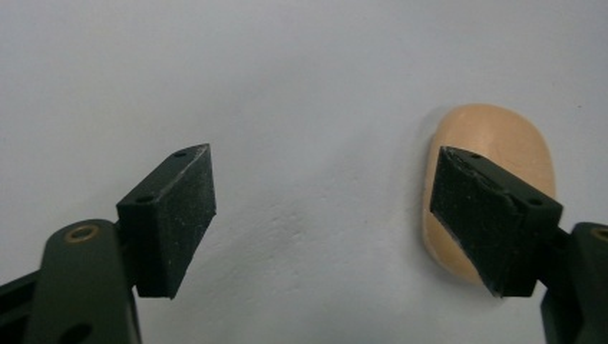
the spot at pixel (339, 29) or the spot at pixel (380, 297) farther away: The spot at pixel (339, 29).
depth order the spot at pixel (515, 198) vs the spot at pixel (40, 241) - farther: The spot at pixel (40, 241).
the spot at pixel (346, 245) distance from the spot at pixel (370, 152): 5.3 cm.
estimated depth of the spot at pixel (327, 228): 14.8 cm.
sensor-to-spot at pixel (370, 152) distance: 16.7 cm.
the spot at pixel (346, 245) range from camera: 14.5 cm.
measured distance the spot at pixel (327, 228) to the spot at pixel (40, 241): 12.7 cm.
